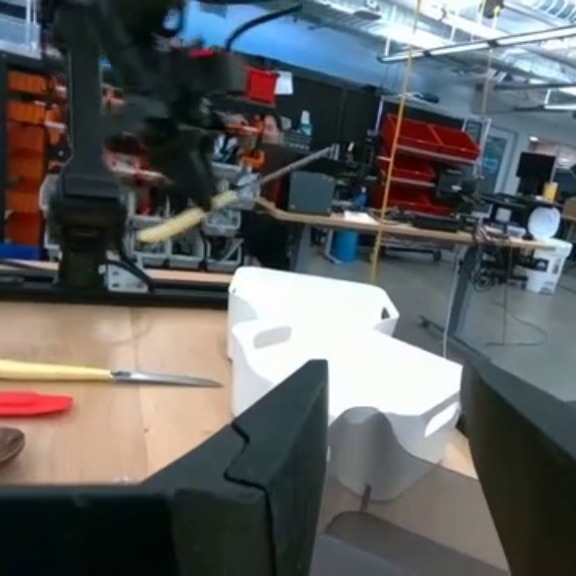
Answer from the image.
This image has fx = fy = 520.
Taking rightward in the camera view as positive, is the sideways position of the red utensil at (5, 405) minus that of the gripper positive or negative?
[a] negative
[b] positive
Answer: a
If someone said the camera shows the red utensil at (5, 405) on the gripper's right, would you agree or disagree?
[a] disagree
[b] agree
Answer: a
